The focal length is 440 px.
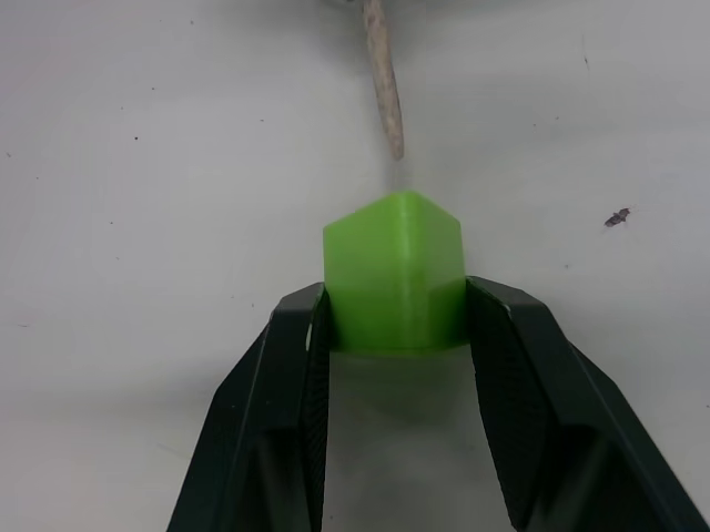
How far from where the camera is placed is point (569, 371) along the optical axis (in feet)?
0.207

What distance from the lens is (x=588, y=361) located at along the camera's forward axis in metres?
0.065

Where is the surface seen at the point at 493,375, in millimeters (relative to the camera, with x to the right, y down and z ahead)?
(25, 20, 77)

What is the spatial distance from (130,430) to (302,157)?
0.075 meters

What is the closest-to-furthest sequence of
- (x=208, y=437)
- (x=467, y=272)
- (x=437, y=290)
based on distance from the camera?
(x=208, y=437), (x=437, y=290), (x=467, y=272)

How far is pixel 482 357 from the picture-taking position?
82 millimetres

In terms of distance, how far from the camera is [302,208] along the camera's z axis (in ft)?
0.351

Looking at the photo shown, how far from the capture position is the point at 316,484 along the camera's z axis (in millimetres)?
68

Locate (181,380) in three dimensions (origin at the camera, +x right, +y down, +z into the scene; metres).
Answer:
(-0.039, 0.027, 0.098)

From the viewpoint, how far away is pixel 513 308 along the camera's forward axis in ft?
0.238

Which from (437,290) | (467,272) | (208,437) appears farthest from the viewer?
(467,272)

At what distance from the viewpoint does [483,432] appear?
0.284 ft

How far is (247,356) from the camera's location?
0.226ft

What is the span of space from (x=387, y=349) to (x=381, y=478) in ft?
0.087

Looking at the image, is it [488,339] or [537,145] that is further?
[537,145]

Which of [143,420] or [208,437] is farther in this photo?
[143,420]

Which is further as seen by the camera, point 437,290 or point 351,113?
point 351,113

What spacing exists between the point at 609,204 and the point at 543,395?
6.9 cm

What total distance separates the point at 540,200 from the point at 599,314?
1.21 inches

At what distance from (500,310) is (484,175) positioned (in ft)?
0.155

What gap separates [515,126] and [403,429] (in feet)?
0.264

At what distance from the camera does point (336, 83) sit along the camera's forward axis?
11.6 centimetres

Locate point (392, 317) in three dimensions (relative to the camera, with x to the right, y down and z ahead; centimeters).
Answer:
(0.7, 1.0, 7.9)
